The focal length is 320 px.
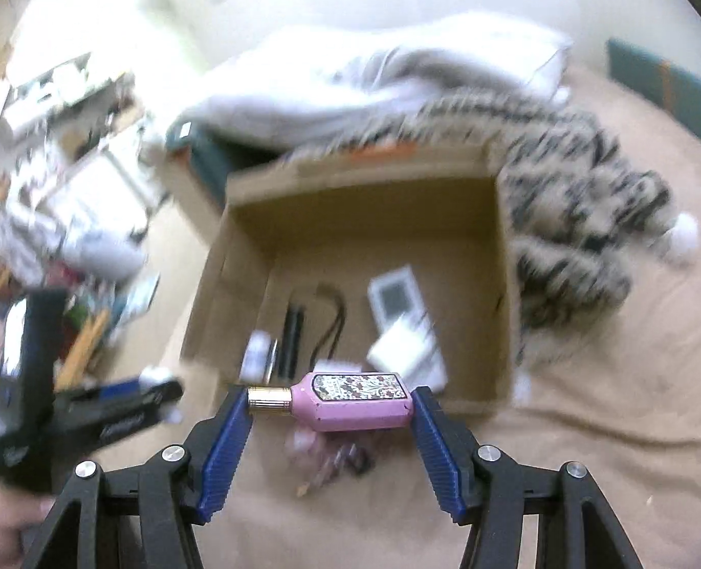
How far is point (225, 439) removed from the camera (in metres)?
0.079

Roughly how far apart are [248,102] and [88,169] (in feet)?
7.913

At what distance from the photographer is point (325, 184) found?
0.289 m

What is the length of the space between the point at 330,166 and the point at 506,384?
1.294 ft

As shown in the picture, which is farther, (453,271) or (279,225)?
(279,225)

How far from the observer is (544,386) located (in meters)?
0.237

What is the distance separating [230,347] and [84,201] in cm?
257.8

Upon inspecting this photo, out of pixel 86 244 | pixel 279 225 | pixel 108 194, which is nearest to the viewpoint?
pixel 279 225

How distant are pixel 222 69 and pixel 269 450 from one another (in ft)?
3.571

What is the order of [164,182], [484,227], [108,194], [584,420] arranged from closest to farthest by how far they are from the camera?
[584,420] < [484,227] < [164,182] < [108,194]

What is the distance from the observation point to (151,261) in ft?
5.750

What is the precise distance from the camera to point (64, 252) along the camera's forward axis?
4.185ft

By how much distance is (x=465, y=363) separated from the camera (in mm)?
272

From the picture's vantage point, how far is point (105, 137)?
6.591 ft

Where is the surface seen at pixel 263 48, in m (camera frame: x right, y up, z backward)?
(-0.417, 1.229, -1.235)

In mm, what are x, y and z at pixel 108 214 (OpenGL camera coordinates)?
(-2022, 652, -2047)

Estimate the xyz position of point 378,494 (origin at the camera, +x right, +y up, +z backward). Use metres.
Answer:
(0.026, -0.173, -0.220)

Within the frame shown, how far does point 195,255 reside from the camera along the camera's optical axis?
1.576 meters

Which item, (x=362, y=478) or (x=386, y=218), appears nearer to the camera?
(x=362, y=478)

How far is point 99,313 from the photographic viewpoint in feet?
4.000

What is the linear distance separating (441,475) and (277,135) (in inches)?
26.06

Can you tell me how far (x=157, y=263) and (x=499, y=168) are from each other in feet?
6.525

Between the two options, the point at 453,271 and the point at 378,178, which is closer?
the point at 378,178
